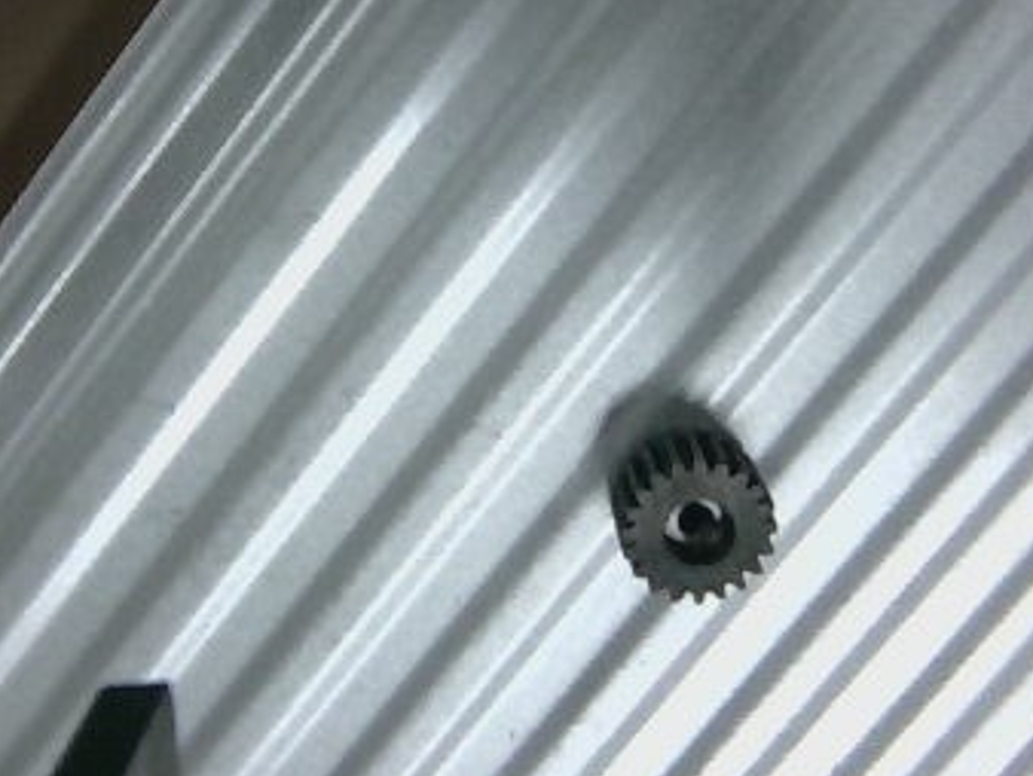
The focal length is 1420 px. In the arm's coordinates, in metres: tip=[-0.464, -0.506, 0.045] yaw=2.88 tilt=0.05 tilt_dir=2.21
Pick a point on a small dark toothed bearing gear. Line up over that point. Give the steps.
Small dark toothed bearing gear: at (689, 493)
Spot straight below the gripper: (567, 555)
Offset right in the picture ≈ 0.015 m
Offset up in the picture ≈ 0.013 m
Picture right, in the arm's axes = (cos(yaw), sin(yaw)) = (cos(2.88), sin(2.88)) = (-0.966, 0.259)
Picture up, in the arm's axes = (-sin(yaw), cos(yaw)) = (-0.259, -0.966)
Move = offset right × picture right + offset up × picture up = 0.015 × (-0.966, 0.259) + 0.013 × (-0.259, -0.966) = (-0.018, -0.009) m
New position = tip + move = (-0.464, -0.506) + (-0.018, -0.009) = (-0.482, -0.515) m
Distance to move = √((-0.018)² + (-0.009)²) = 0.02012 m
Lined up before moving (within 0.02 m)? 0.02012 ≥ 0.02, so no
